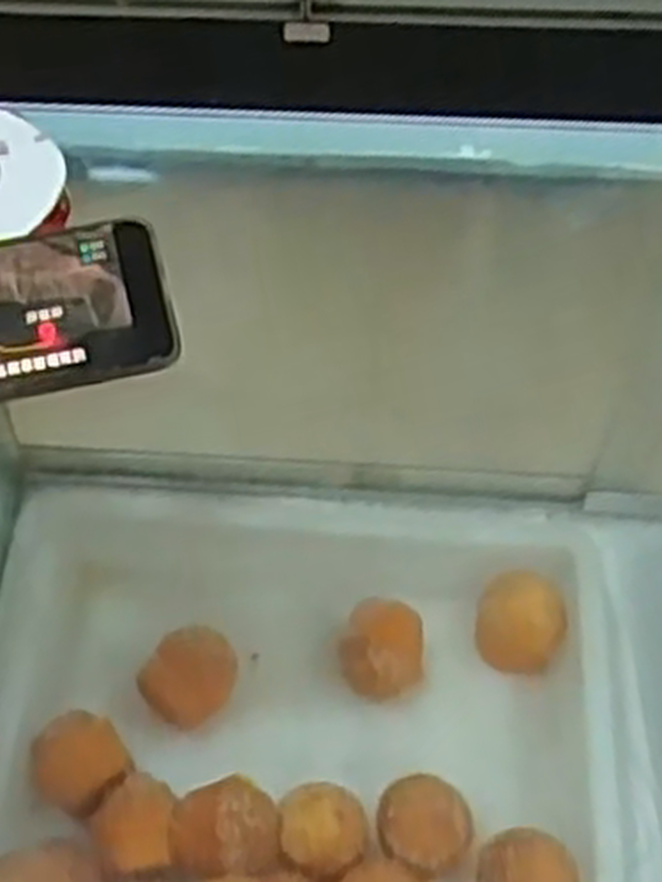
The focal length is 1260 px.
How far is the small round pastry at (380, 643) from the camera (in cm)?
82.8
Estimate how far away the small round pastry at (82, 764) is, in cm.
78.9
